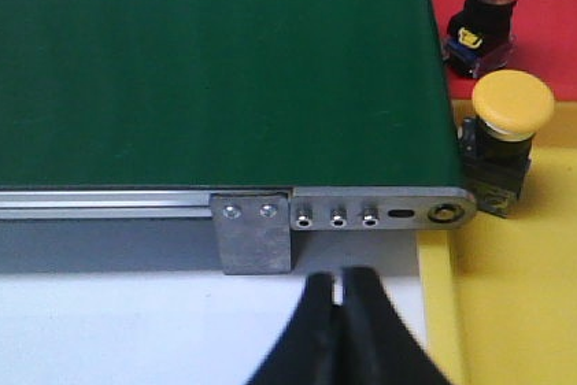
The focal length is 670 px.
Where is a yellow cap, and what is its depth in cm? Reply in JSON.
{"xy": [514, 103], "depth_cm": 31.0}
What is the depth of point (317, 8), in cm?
35.4
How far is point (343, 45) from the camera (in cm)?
33.9
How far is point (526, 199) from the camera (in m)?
0.370
